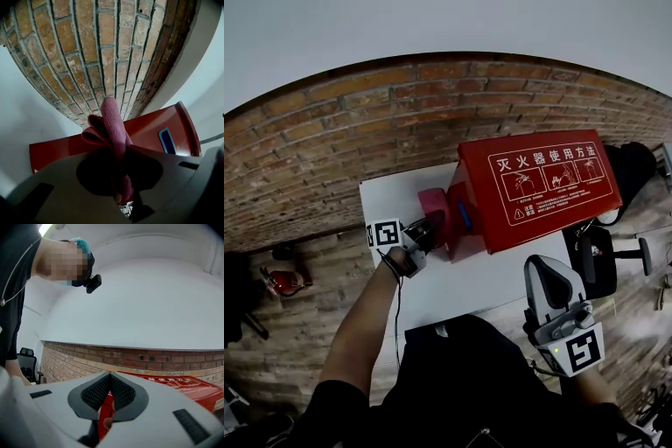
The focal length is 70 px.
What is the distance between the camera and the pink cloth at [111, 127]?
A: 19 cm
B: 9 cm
B

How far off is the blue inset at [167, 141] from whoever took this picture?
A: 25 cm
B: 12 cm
B

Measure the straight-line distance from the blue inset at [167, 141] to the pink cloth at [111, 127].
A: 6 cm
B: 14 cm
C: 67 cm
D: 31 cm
B

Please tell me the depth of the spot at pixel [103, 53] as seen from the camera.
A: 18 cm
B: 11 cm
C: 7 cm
A

